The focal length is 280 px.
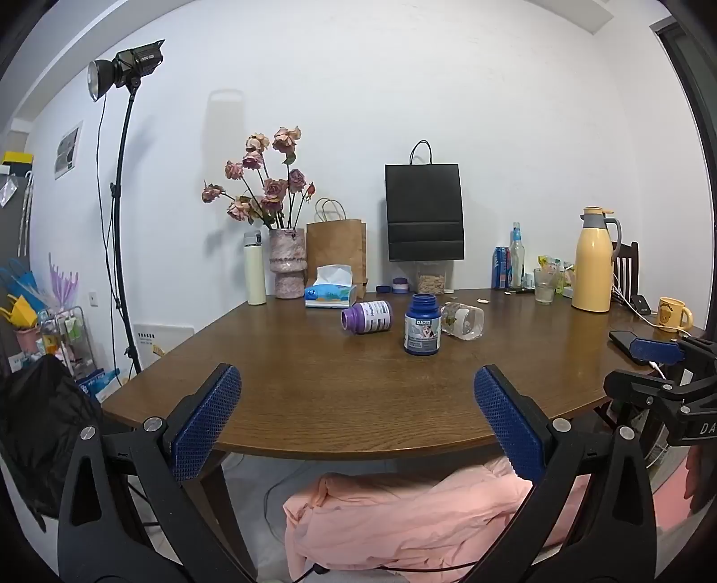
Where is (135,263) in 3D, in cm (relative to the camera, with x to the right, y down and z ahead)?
(-106.1, -10.8, 100.9)

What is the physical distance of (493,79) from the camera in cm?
85.0

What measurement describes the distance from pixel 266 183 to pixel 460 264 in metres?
0.74

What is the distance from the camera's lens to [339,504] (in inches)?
12.02

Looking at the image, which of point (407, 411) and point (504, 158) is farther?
point (504, 158)

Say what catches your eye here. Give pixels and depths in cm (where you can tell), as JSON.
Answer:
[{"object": "white flask", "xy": [255, 269], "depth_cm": 82.2}, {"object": "yellow thermos jug", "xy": [592, 259], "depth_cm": 57.0}, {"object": "upright glass", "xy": [545, 285]}, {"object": "purple bottle", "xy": [367, 316], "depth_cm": 54.7}, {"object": "dark blue bottle", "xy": [422, 324], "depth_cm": 44.0}, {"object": "tissue box", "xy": [330, 292], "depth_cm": 77.4}]

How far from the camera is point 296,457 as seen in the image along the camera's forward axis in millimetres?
233

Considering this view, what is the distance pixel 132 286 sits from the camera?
1.03 meters

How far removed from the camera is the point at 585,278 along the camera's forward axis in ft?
1.95

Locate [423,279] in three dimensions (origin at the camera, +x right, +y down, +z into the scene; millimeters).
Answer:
(227, -20, 915)

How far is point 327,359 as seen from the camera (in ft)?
1.48

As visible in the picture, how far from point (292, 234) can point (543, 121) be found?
3.970ft

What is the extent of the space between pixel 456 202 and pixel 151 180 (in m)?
1.28

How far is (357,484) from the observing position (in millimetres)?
329

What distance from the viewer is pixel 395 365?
16.56 inches

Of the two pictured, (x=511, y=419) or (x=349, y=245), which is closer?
(x=511, y=419)

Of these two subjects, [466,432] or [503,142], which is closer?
[466,432]

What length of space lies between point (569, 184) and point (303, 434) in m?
1.37
